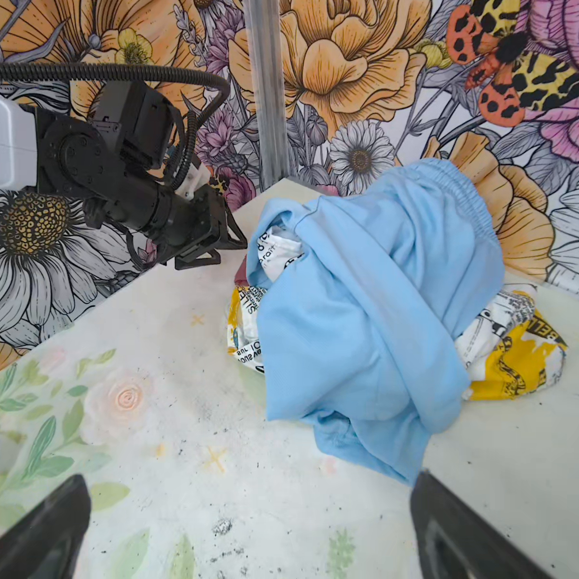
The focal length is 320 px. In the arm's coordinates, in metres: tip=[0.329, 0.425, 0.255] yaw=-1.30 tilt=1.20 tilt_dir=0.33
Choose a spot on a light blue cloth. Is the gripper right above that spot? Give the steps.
Light blue cloth: at (371, 310)
Spot straight below the gripper: (293, 573)
Gap right in the picture ≈ 0.090 m
Gap up in the picture ≈ 0.156 m
Picture right, in the arm's axes = (cos(yaw), sin(yaw)) = (cos(-1.30), sin(-1.30)) = (0.267, -0.964)
Picture up, in the arm's axes = (-sin(yaw), cos(yaw)) = (0.964, 0.267)
Move = gap right * picture right + gap up * picture up = 0.090 * (0.267, -0.964) + 0.156 * (0.964, 0.267) = (0.174, -0.045) m
New position = tip + move = (0.329, 0.425) + (0.174, -0.045) = (0.503, 0.380) m
Distance to move = sqrt(0.174^2 + (-0.045)^2) = 0.180 m
Lined up (within 0.02 m)? 0.180 >= 0.02, so no
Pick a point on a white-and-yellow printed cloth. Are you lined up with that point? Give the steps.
White-and-yellow printed cloth: at (511, 351)
Spot straight below the gripper: (293, 573)
Gap right in the picture ≈ 0.234 m
Gap up in the picture ≈ 0.155 m
Picture right, in the arm's axes = (cos(yaw), sin(yaw)) = (cos(-1.30), sin(-1.30)) = (0.267, -0.964)
Picture up, in the arm's axes = (-sin(yaw), cos(yaw)) = (0.964, 0.267)
Move = gap right * picture right + gap up * picture up = 0.234 * (0.267, -0.964) + 0.155 * (0.964, 0.267) = (0.212, -0.184) m
New position = tip + move = (0.329, 0.425) + (0.212, -0.184) = (0.541, 0.241) m
Distance to move = sqrt(0.212^2 + (-0.184)^2) = 0.281 m
Lined up (within 0.02 m)? 0.281 >= 0.02, so no
